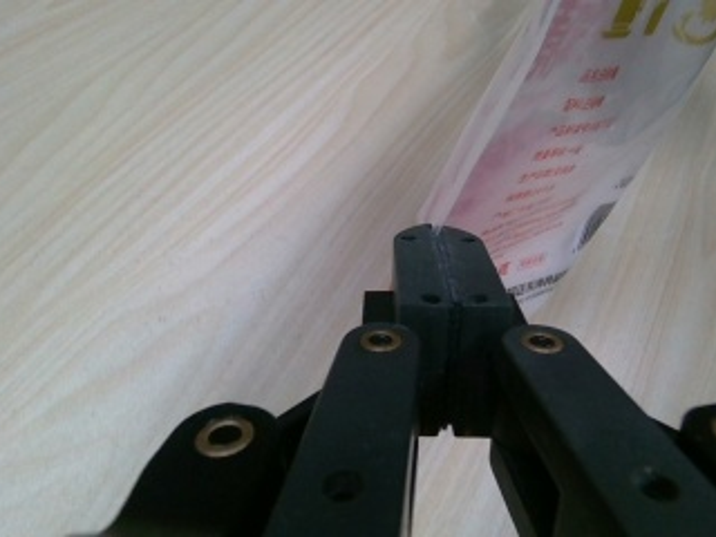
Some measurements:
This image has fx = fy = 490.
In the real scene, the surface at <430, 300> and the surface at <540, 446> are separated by 3.3 centimetres, point to point.
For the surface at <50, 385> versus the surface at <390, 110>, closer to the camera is the surface at <50, 385>.
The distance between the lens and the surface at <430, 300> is 8.7 centimetres.
